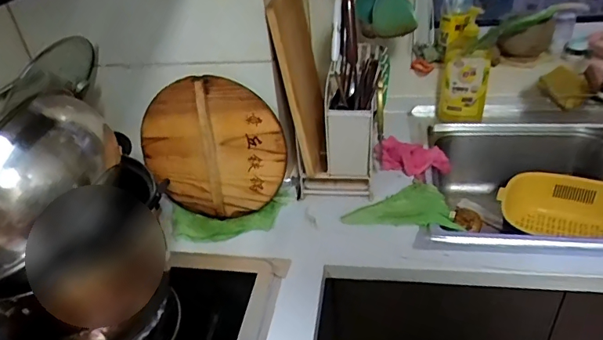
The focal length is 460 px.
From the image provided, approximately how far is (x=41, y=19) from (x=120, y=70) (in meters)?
0.16

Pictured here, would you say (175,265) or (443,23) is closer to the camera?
(175,265)

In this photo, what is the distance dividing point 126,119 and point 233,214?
12.33 inches

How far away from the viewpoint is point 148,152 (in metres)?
0.97

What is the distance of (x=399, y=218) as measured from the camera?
3.237 ft

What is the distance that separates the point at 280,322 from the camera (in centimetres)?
81.8

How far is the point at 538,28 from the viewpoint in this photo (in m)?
1.27

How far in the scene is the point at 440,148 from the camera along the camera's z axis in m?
1.13

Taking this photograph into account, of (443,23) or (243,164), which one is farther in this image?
(443,23)

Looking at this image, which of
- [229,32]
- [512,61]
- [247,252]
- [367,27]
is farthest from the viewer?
[512,61]

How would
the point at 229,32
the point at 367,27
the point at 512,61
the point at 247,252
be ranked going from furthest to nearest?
the point at 512,61 → the point at 367,27 → the point at 247,252 → the point at 229,32

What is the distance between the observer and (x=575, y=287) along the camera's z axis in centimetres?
82.7

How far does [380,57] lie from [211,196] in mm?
507

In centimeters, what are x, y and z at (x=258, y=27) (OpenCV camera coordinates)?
(-7.5, -25.1, 81.8)

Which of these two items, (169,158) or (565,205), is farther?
(565,205)

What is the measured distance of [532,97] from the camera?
136.8cm

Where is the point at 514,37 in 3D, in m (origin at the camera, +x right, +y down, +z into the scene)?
(0.587, -0.365, 1.274)

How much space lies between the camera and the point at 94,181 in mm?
635

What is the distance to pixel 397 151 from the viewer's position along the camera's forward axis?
44.20 inches

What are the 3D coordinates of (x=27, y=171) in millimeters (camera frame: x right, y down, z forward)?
(-328, 2, 554)

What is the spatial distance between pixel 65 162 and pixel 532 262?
78.6cm

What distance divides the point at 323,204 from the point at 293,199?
71 mm

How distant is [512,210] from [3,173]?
115.8 cm
